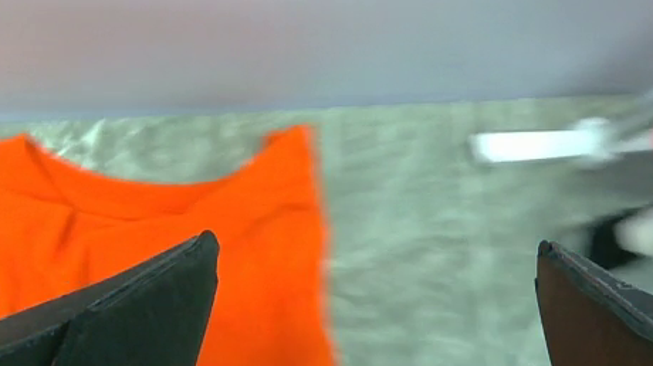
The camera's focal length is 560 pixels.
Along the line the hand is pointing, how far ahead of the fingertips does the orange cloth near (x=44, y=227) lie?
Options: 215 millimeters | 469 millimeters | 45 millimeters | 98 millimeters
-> 98 millimeters
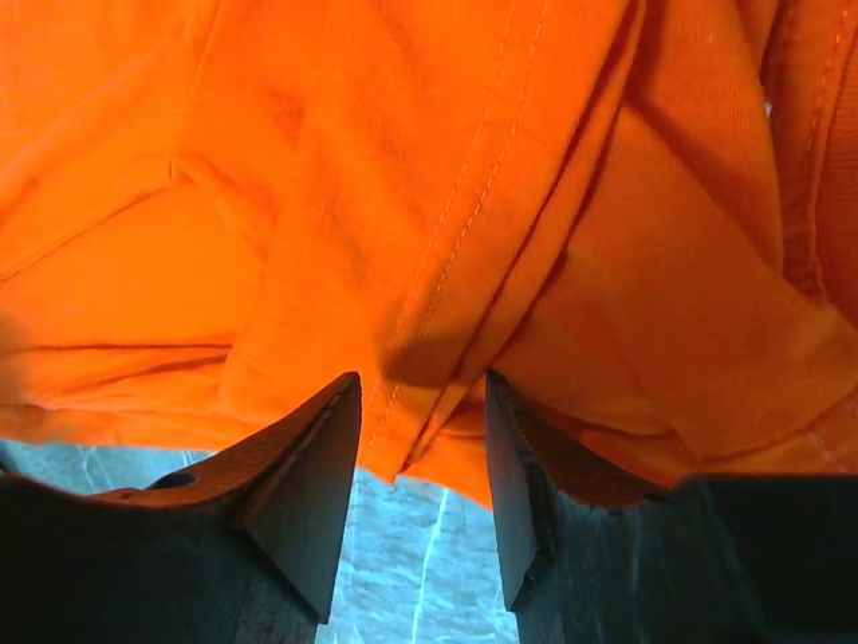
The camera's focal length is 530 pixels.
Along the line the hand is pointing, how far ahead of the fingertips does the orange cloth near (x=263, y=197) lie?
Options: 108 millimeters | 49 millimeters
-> 49 millimeters
